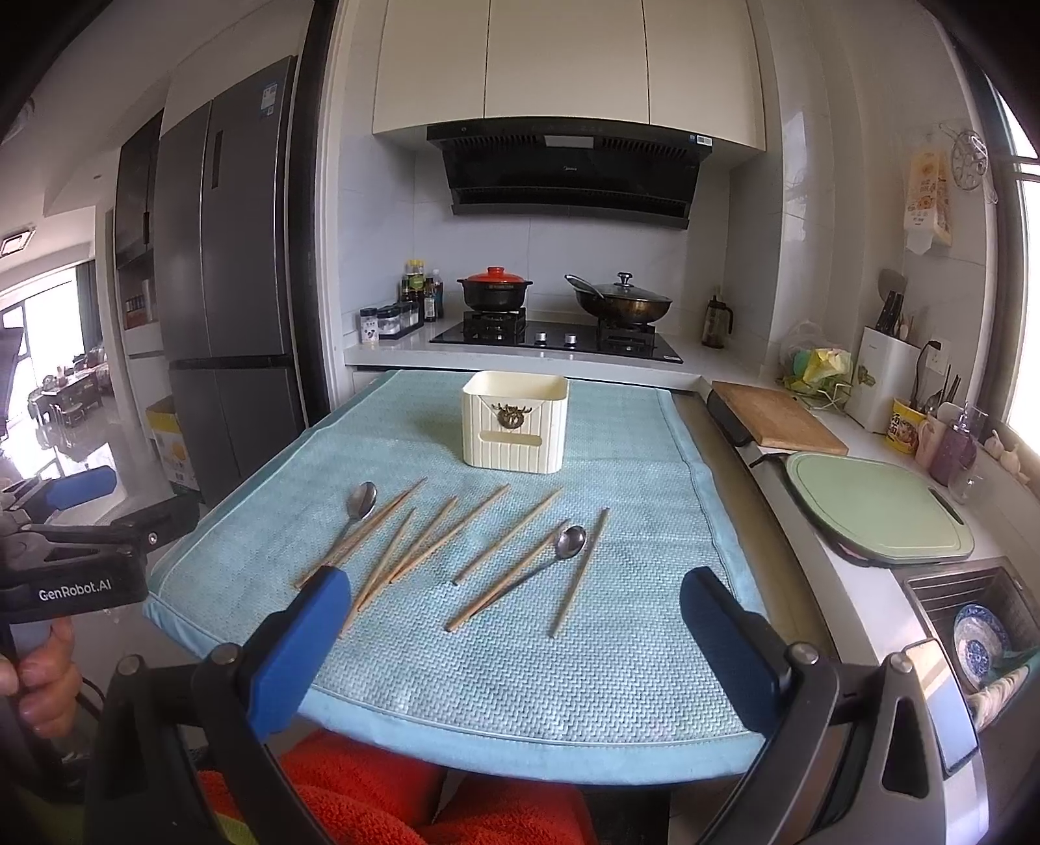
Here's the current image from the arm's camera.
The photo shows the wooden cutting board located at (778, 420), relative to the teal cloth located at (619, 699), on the right.
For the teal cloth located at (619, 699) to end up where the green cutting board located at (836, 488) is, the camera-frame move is 15.5 in right, 6.4 in up and 6.4 in forward.
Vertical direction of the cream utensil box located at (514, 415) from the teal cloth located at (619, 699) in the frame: up
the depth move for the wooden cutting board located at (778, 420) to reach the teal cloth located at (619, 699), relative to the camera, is closer
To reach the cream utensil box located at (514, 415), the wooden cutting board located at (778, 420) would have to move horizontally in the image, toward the left.
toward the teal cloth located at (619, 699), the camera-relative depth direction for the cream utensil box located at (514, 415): closer
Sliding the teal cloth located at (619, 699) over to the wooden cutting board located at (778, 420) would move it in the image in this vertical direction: up.
